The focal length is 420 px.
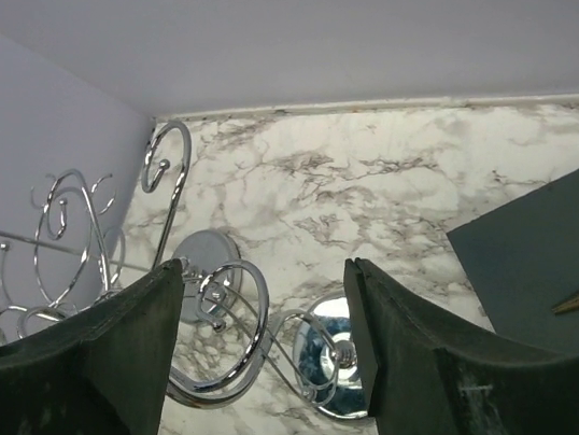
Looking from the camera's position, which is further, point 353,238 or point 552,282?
point 353,238

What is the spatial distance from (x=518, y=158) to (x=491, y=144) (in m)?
0.033

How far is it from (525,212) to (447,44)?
0.616 ft

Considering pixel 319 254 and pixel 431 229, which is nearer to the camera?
pixel 431 229

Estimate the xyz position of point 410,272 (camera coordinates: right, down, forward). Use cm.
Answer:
(13.6, 6.2, 47.9)

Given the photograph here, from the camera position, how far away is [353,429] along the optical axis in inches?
18.27

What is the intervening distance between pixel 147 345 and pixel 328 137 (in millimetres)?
519

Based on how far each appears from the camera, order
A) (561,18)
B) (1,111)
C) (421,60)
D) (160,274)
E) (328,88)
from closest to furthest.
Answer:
(160,274), (561,18), (421,60), (328,88), (1,111)

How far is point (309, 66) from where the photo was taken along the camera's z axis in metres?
0.545

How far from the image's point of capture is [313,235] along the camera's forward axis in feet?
1.855

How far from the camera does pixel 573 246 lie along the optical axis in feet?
1.187

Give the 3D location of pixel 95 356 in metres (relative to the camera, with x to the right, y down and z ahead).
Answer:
(-0.037, 0.027, 0.080)

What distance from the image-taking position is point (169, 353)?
13.0 centimetres

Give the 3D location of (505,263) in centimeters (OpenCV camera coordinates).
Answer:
(19.8, 4.2, 38.8)

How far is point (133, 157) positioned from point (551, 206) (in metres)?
0.762

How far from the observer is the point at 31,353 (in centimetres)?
7.0

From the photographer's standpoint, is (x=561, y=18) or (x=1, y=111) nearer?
(x=561, y=18)

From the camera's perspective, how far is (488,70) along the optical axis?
1.492 ft

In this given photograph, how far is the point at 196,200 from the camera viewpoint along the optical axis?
28.22 inches

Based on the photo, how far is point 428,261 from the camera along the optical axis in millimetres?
471

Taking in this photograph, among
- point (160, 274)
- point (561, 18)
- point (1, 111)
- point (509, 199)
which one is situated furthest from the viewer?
point (1, 111)

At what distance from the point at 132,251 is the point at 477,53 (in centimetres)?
63.7

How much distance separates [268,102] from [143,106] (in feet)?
1.032
